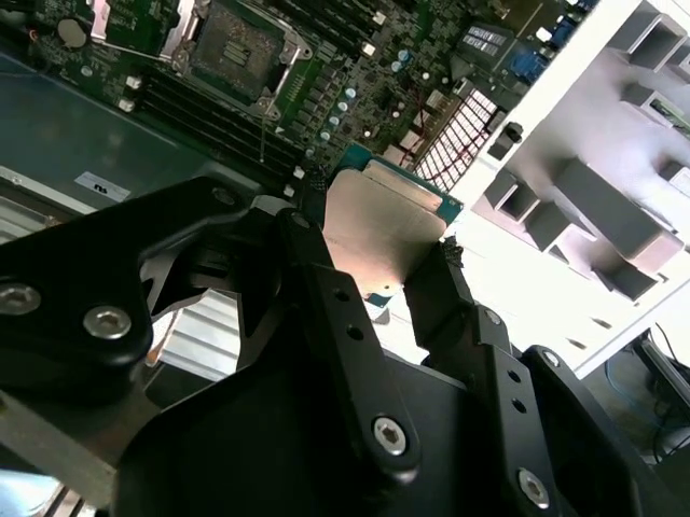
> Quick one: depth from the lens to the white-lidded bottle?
I can't answer that: there isn't a white-lidded bottle in the photo.
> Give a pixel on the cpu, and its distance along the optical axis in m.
385,228, 0.148 meters
